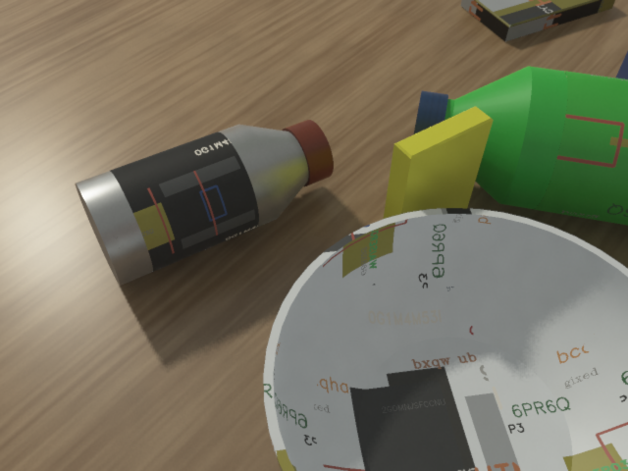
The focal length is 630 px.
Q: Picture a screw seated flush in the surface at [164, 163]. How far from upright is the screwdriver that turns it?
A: roughly 6 deg
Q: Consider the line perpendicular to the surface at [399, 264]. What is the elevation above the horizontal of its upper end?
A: roughly 33 deg
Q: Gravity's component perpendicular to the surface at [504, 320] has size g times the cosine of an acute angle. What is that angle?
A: roughly 36 deg
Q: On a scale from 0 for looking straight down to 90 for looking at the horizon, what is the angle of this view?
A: roughly 40 deg
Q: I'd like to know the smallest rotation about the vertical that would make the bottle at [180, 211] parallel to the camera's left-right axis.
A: roughly 31 deg
